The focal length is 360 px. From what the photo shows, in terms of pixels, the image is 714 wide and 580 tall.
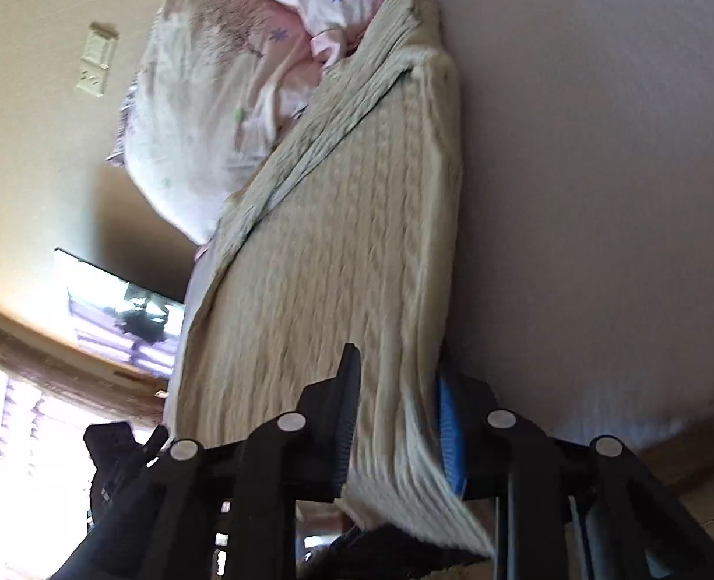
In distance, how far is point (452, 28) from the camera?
0.735 feet

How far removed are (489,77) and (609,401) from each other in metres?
0.18

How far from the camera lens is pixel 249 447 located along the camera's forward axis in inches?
2.83

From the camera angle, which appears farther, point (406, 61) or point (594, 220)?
point (406, 61)

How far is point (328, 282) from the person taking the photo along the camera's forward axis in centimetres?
20.8

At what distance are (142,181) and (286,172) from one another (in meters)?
0.53

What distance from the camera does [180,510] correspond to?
0.180ft

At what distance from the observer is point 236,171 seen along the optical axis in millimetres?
562

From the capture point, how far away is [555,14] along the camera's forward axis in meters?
0.14

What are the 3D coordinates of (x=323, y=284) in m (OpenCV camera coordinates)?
(-0.020, -0.003, 0.214)

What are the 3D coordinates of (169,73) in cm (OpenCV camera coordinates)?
(-31.7, -34.3, 45.0)

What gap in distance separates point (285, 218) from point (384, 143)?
14.6cm

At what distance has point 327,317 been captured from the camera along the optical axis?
19.6 centimetres

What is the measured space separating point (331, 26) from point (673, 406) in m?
0.49

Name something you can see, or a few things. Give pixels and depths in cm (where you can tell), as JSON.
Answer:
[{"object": "socket", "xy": [96, 62]}, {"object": "sweater", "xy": [350, 236], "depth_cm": 20.5}, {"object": "sheet", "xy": [658, 149], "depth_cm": 8.6}, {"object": "bright window", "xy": [29, 458]}]

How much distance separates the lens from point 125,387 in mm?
2899

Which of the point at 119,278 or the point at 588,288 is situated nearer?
the point at 588,288

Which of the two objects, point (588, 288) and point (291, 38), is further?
point (291, 38)
